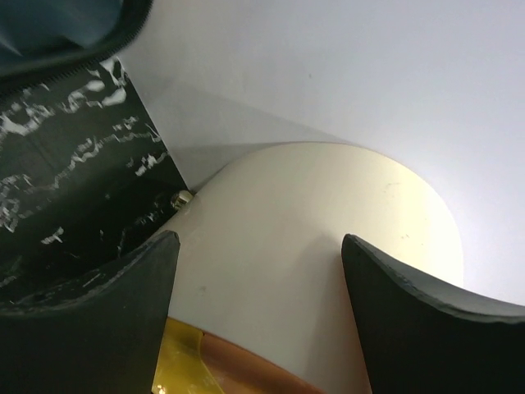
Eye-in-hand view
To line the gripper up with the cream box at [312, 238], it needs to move 24 millimetres to the right.
